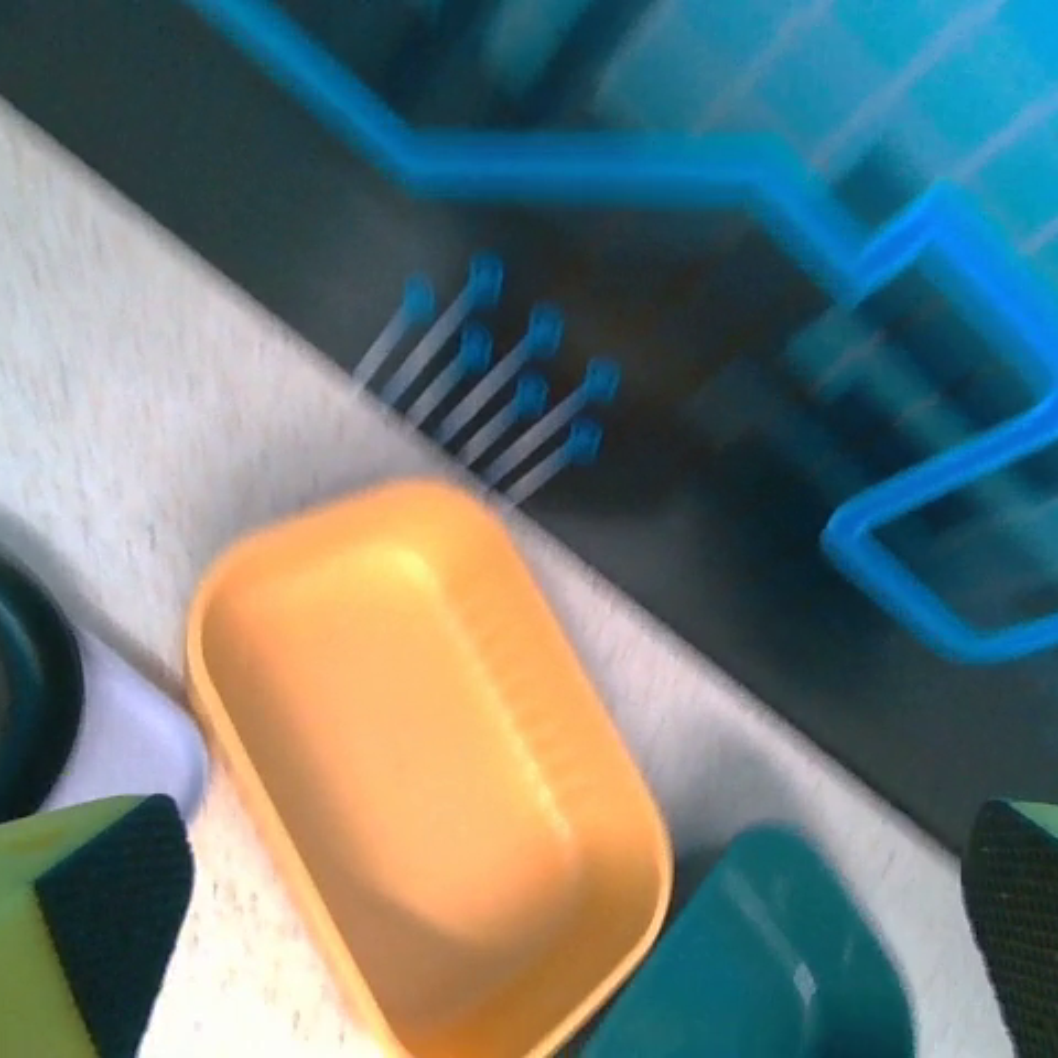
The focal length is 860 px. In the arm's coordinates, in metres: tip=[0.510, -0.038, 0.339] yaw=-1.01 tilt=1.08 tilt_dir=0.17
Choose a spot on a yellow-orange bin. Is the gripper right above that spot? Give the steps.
Yellow-orange bin: pixel (422, 772)
Spot straight below the gripper: (98, 928)
Gap right in the picture ~ 0.129 m
Gap up in the picture ~ 0.075 m
Picture right, in the arm's axes = (cos(yaw), sin(yaw)) = (cos(-1.01), sin(-1.01)) = (0.532, -0.847)
Picture up, in the arm's axes = (-sin(yaw), cos(yaw)) = (0.847, 0.532)
Move = gap right * picture right + gap up * picture up = 0.129 * (0.532, -0.847) + 0.075 * (0.847, 0.532) = (0.132, -0.069) m
New position = tip + move = (0.510, -0.038) + (0.132, -0.069) = (0.642, -0.107) m
Distance to move = sqrt(0.132**2 + (-0.069)**2) = 0.149 m
Lined up (within 0.02 m)? 0.149 >= 0.02, so no
